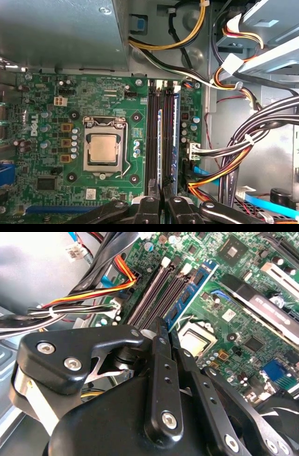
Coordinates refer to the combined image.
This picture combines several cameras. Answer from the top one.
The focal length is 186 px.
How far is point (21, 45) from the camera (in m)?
0.16
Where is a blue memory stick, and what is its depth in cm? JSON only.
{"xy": [176, 135], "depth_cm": 20.5}
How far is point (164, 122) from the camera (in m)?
0.22
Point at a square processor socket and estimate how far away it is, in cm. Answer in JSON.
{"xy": [103, 149], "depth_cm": 21.9}
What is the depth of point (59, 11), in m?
0.10
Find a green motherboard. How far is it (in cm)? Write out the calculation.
Location: (47, 187)
Opposite edges: (72, 206), (81, 75)
Span in the image = √((81 − 72)² + (206 − 75)²) = 131 px
Actual span ≈ 16.0 cm
Depth = focal length × actual span / span in the image = 186 × 16.0 / 131 = 22.7 cm
